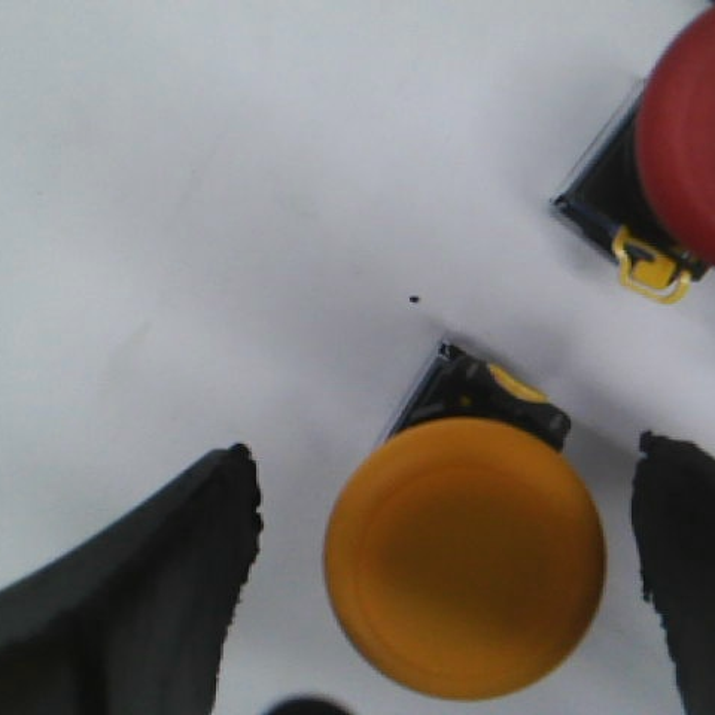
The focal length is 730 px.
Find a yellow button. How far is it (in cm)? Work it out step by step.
Position in the image: (466, 542)
Opposite edges: (325, 559), (604, 559)
Apparent size = 604 - 325 = 279 px
Real size ≈ 3.8 cm
Depth = focal length * real size / apparent size = 730 * 3.8 / 279 = 9.9 cm
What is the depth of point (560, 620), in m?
0.098
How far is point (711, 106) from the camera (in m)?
0.093
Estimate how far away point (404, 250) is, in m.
0.169
